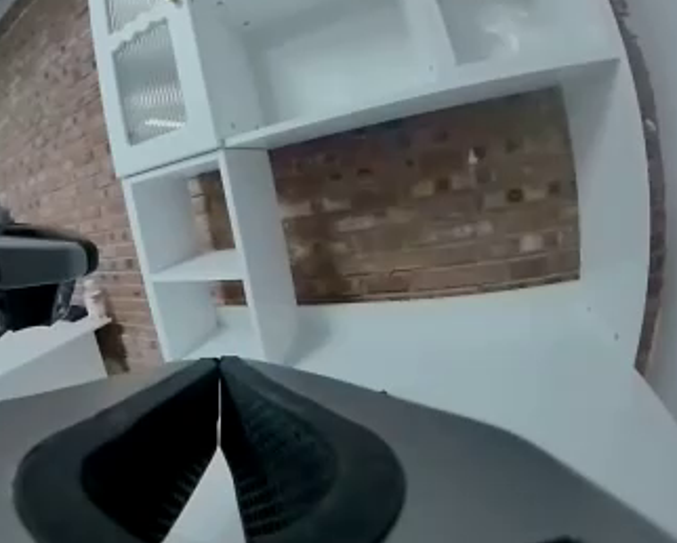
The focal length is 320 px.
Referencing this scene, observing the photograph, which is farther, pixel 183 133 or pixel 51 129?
pixel 51 129

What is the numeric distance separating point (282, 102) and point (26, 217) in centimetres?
156.4

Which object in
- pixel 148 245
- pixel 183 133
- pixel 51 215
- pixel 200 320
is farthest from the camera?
pixel 51 215

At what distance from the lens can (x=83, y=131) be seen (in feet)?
2.959

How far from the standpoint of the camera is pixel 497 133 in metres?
0.736

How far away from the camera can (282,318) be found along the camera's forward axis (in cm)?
76.5

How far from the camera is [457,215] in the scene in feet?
2.667

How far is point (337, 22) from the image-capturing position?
627mm

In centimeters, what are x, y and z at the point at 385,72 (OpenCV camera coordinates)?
(13.3, -43.5, 65.9)

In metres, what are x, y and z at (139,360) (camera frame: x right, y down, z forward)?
(-0.822, 0.430, 1.204)

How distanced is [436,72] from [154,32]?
22.08 inches

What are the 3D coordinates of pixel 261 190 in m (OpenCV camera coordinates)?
(-0.167, -0.182, 0.692)

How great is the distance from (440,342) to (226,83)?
0.738 m

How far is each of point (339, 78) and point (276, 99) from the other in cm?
16.5

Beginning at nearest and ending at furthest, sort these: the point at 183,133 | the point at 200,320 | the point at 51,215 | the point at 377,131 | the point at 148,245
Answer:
the point at 183,133, the point at 148,245, the point at 377,131, the point at 200,320, the point at 51,215

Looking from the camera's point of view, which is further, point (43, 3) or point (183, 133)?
point (43, 3)

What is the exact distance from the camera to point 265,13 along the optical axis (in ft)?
1.938

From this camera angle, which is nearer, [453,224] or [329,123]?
[329,123]

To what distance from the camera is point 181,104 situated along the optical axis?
0.515 metres

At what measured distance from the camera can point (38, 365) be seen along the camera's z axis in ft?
2.620

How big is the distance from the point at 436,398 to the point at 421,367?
97 millimetres

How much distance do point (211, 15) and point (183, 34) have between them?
110 millimetres

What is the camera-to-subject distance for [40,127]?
3.050 feet
